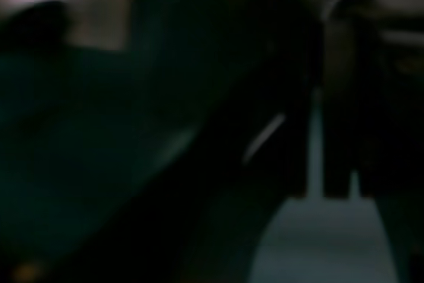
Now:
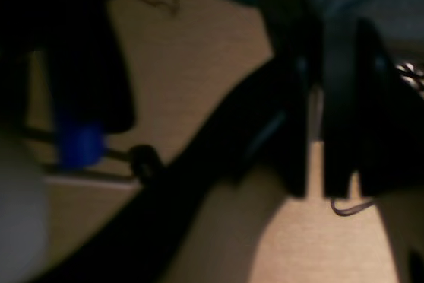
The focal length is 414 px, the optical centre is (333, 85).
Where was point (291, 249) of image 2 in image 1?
out of view
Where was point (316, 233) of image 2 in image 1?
out of view
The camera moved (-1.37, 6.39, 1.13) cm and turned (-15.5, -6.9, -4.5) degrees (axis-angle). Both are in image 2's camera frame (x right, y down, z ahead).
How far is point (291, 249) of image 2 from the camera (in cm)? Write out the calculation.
Same point in image 1: out of view, so can't triangulate
Depth by eye ≈ 102.6 cm
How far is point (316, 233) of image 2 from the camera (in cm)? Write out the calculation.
Same point in image 1: out of view, so can't triangulate
Depth by eye ≈ 102.1 cm
